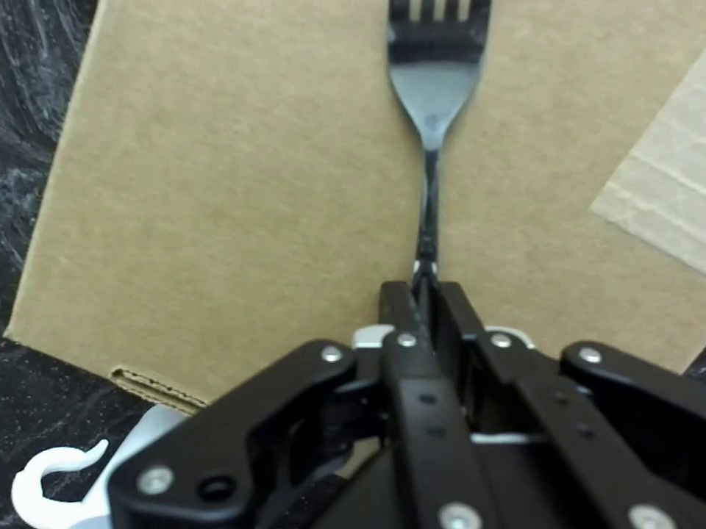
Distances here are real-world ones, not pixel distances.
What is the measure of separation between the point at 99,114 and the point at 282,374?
100 millimetres

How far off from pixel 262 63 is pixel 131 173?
0.170 feet

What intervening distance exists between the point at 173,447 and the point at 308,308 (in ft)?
0.293

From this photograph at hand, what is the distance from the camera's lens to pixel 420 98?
150 millimetres

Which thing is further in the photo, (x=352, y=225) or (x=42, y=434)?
(x=42, y=434)

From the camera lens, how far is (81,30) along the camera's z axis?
0.726 feet

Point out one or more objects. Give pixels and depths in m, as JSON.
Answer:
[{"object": "silvery fork", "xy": [435, 88], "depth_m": 0.149}]

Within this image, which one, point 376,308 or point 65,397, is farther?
point 65,397

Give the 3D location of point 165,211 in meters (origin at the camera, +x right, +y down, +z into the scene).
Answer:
(-0.058, -0.016, 0.165)

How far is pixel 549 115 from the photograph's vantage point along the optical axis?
154mm

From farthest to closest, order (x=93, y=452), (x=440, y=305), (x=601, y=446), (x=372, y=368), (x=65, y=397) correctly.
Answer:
(x=65, y=397) → (x=93, y=452) → (x=440, y=305) → (x=372, y=368) → (x=601, y=446)

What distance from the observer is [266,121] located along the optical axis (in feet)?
0.509

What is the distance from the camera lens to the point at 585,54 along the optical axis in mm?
149

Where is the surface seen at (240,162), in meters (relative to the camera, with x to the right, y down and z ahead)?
(-0.033, -0.031, 0.159)

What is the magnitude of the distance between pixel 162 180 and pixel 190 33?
0.043m

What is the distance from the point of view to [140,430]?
0.272 m

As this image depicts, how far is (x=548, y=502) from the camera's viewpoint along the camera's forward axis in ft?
0.277

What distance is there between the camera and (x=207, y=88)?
0.499 ft
